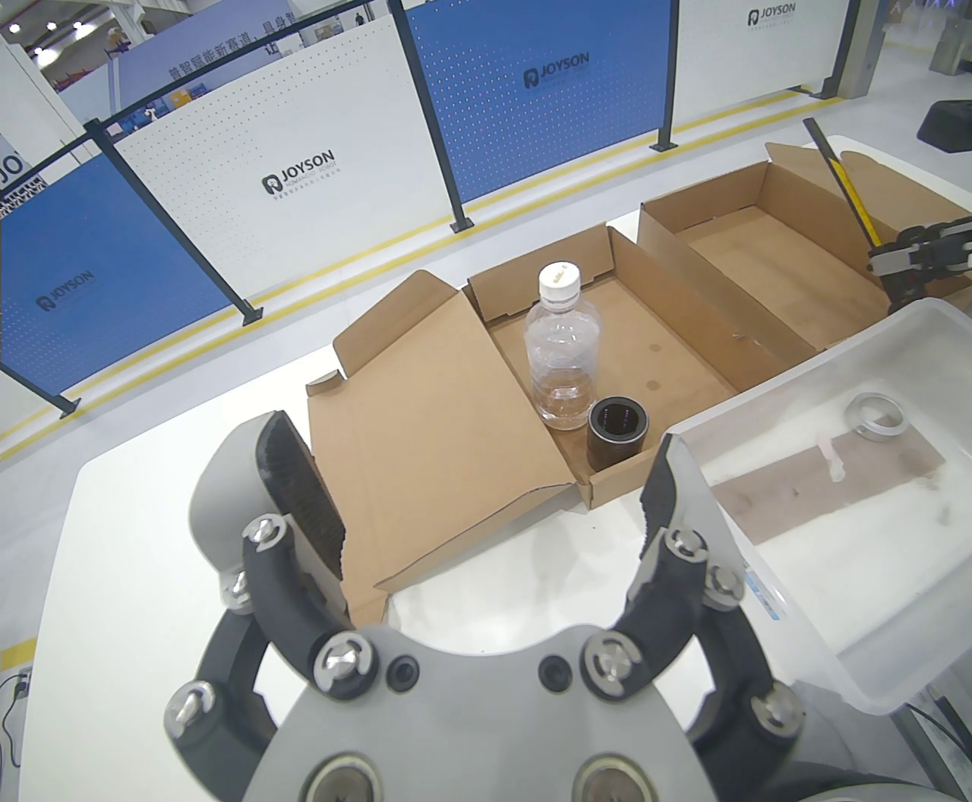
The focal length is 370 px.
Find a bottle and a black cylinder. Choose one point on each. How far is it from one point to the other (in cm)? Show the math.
Bottle: pixel (562, 324), depth ≈ 29.2 cm
Black cylinder: pixel (616, 421), depth ≈ 33.8 cm
Difference in the image plane ≈ 9.9 cm
Depth difference = 33.8 − 29.2 = 4.6 cm
Distance = √(difference in the image plane² + depth difference²) = √(9.9² + 4.6²) = 10.9 cm
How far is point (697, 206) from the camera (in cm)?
51.2
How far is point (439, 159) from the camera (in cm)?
201.9
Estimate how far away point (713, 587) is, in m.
0.079
